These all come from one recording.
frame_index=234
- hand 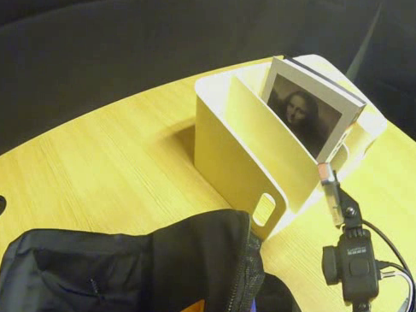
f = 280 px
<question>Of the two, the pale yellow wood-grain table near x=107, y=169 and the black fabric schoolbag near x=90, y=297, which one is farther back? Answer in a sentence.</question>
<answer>I think the pale yellow wood-grain table.</answer>
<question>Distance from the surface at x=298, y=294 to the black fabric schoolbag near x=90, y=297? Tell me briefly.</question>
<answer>312 millimetres</answer>
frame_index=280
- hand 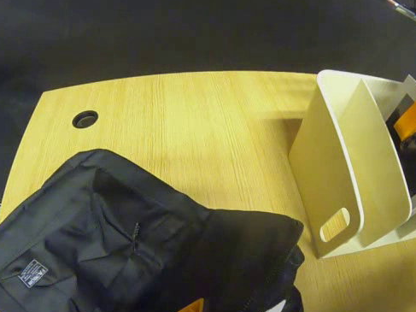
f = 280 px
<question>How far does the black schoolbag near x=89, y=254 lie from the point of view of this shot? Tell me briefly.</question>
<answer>291 millimetres.</answer>
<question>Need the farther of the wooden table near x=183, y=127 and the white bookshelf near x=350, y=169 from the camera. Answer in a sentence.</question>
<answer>That would be the wooden table.</answer>
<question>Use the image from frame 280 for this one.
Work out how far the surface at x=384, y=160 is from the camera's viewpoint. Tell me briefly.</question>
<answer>322 millimetres or so.</answer>
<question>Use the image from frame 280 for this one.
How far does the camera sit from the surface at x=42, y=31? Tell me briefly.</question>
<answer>About 431 millimetres.</answer>
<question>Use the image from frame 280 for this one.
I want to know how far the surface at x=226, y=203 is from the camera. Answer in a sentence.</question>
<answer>It's about 420 millimetres away.</answer>
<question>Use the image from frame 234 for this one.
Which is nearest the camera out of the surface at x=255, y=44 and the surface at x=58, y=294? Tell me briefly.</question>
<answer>The surface at x=58, y=294.</answer>
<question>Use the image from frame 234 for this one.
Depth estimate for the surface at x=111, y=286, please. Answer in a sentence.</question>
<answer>The surface at x=111, y=286 sits about 300 millimetres away.</answer>
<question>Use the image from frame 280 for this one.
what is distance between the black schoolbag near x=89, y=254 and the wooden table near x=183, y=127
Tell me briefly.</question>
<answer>324 millimetres</answer>
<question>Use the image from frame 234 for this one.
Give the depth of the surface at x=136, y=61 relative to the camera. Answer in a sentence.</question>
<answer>I'd estimate 568 millimetres.</answer>
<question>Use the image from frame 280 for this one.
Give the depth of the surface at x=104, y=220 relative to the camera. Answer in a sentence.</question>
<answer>It's 326 millimetres away.</answer>
